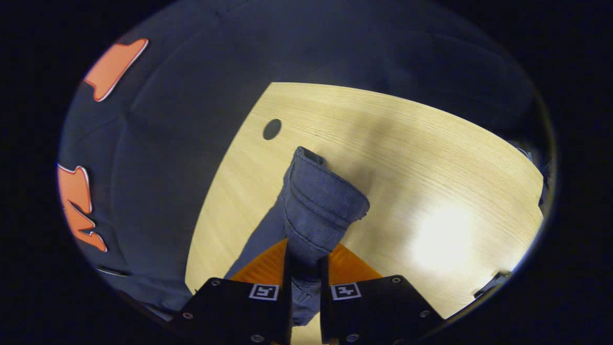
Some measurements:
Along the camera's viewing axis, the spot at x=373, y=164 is 222 mm out.
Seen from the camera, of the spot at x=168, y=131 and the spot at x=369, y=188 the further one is the spot at x=168, y=131.
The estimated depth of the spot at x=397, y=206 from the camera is 188 mm.
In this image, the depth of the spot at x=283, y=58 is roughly 366 mm.
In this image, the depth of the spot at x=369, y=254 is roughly 186 mm.
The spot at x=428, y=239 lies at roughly 152 mm from the camera.
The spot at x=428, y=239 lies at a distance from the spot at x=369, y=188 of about 117 mm.
